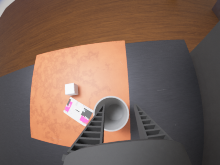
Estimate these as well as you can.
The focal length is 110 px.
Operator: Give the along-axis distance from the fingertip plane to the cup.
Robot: 0.123 metres
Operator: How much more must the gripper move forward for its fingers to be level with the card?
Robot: 0.137 metres
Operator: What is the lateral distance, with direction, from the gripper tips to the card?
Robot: 0.105 metres to the left
